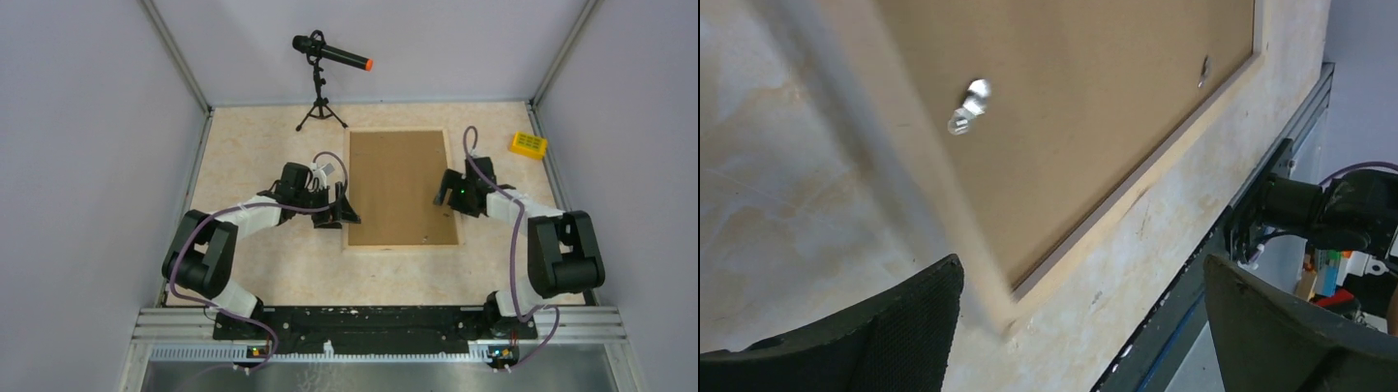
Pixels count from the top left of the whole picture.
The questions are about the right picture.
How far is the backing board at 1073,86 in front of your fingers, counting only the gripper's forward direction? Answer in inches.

4.1

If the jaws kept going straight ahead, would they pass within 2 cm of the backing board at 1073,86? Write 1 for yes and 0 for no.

1

